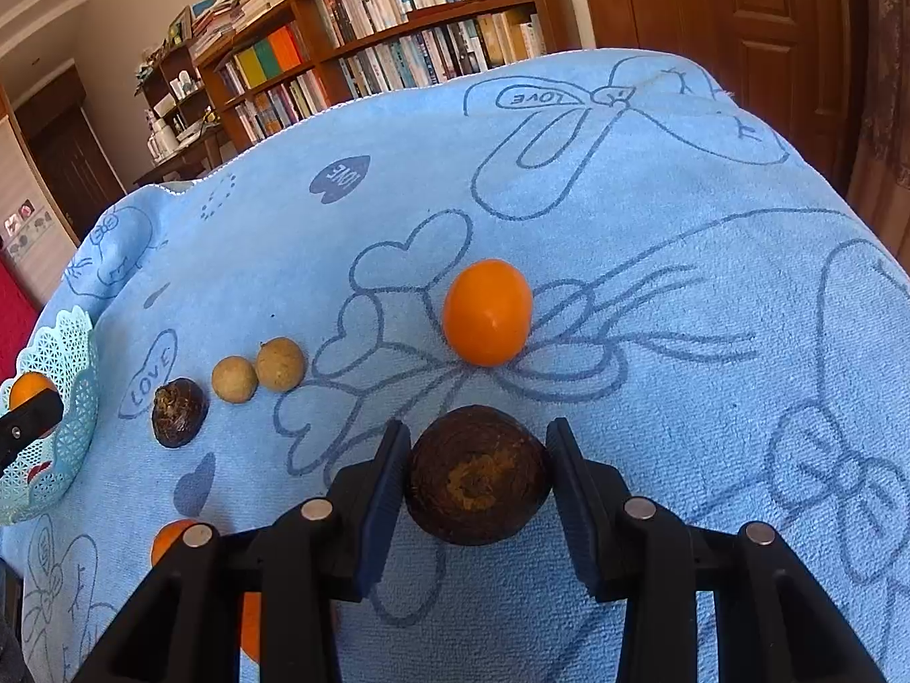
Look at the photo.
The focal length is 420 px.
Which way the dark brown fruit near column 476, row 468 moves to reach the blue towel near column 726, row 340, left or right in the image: right.
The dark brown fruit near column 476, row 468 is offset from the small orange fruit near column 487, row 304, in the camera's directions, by 0.4 cm to the left, 4.5 cm down and 5.0 cm back.
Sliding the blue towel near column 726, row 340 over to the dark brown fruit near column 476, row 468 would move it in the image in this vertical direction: down.
